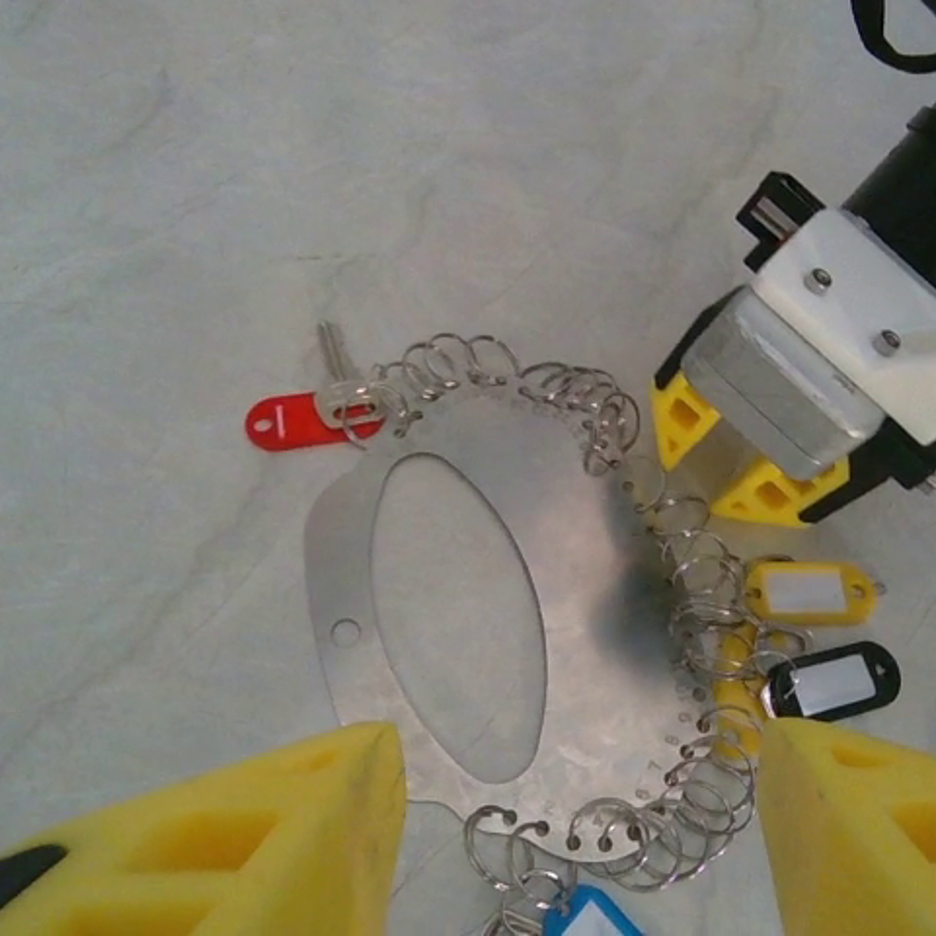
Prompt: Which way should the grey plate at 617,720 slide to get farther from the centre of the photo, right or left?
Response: Right.

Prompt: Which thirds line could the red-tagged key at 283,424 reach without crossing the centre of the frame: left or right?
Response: Left.

